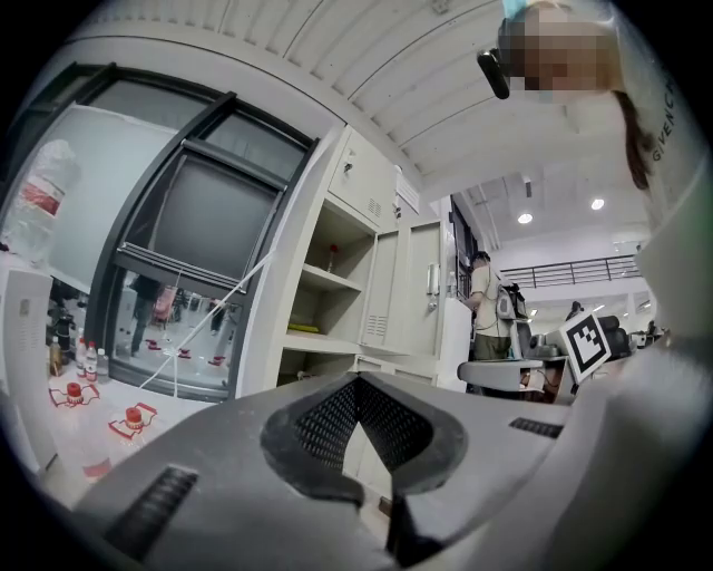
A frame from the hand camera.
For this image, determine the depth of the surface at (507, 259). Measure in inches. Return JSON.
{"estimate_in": 184.8}
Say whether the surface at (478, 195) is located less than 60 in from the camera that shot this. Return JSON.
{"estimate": false}
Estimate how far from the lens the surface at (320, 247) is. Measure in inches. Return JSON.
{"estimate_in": 34.5}
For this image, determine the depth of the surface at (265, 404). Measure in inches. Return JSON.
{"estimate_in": 2.4}
